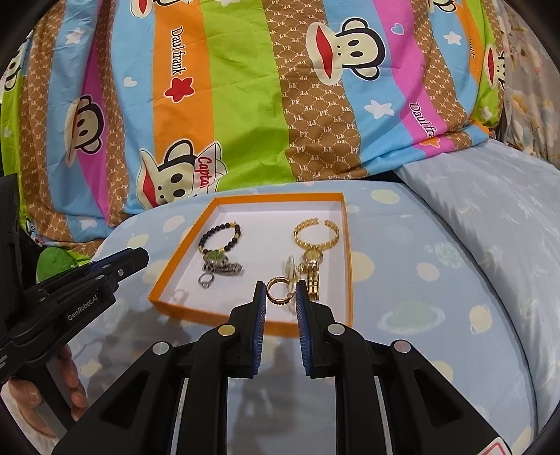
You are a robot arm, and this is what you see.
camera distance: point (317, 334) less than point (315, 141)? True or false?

true

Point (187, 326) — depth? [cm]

20.0 centimeters

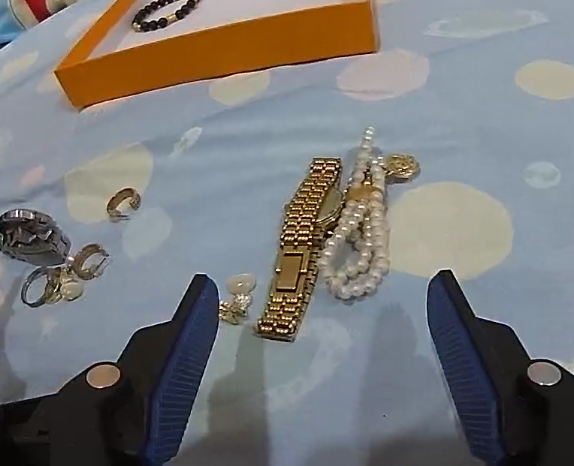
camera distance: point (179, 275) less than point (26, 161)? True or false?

true

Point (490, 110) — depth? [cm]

18.6 centimeters

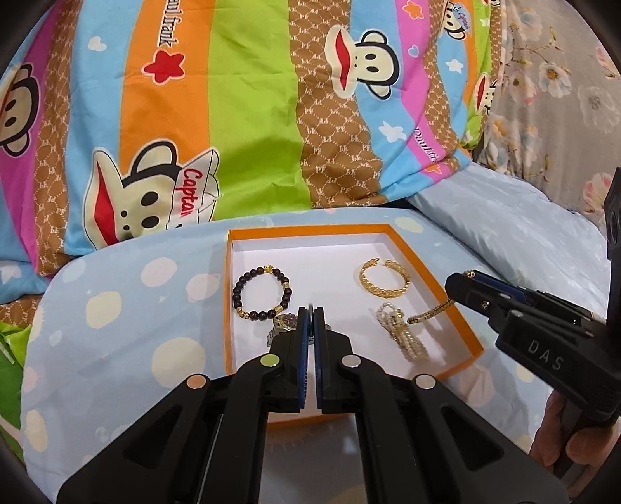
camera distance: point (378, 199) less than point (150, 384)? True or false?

false

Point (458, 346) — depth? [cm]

18.6 centimeters

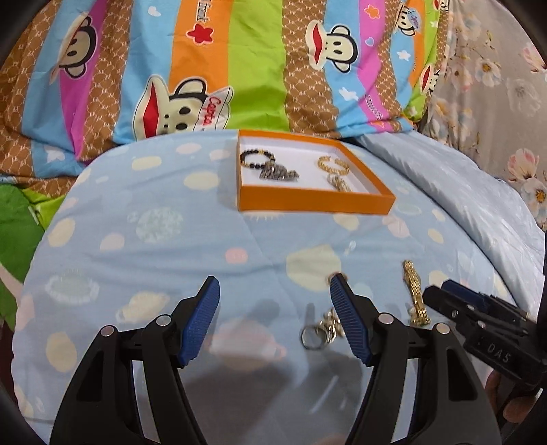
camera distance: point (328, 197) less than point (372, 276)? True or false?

false

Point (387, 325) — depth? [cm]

6.7 centimeters

